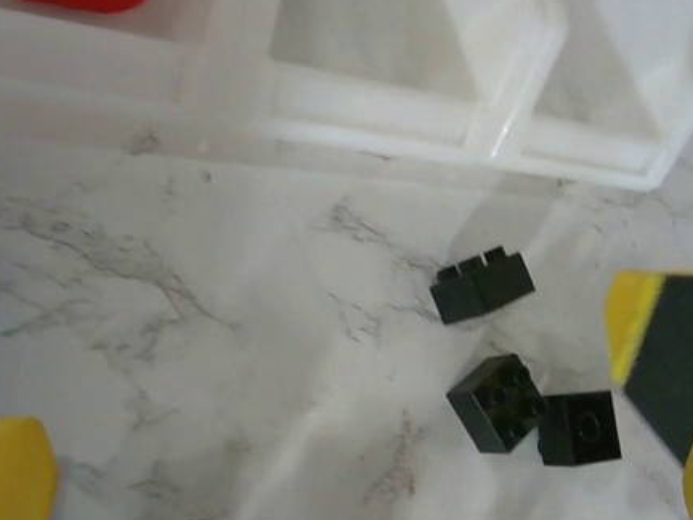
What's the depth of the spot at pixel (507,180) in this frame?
The spot at pixel (507,180) sits about 32.6 cm away.
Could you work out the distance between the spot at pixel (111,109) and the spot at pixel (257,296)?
Just about 8.6 cm.
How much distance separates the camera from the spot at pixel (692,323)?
The depth is 15.7 cm.
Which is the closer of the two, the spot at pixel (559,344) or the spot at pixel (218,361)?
The spot at pixel (218,361).
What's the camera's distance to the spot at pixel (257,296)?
Close to 24.8 cm.
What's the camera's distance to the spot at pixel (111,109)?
The spot at pixel (111,109) sits about 20.9 cm away.
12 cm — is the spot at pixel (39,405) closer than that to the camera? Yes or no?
No
